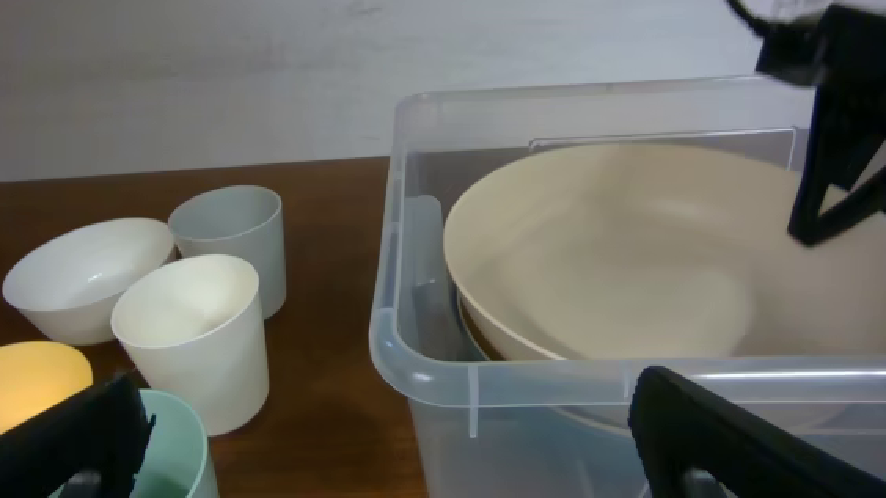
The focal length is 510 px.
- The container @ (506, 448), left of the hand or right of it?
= right
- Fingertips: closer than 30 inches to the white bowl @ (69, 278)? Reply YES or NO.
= YES
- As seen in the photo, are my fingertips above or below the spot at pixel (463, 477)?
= above
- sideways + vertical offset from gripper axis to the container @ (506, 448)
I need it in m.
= right: 0.033 / down: 0.051
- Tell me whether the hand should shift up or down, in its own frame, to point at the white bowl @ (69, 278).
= down
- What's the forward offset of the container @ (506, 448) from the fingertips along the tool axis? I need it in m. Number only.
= 0.031
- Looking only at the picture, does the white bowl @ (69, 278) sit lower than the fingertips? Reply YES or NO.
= NO
